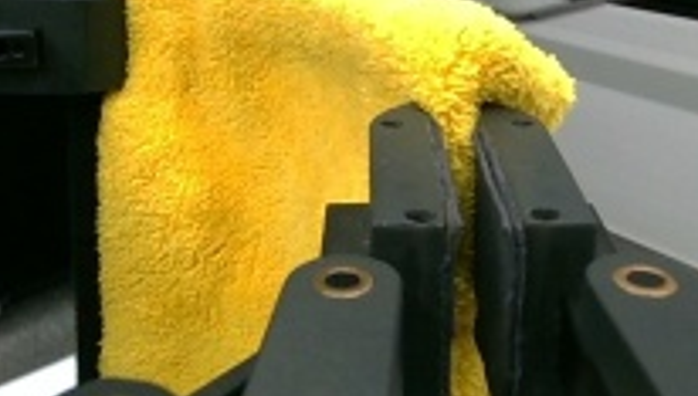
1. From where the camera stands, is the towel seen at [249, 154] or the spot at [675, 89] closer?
towel seen at [249, 154]
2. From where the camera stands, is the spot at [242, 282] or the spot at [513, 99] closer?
spot at [513, 99]
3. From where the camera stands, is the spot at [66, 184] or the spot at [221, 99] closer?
spot at [221, 99]
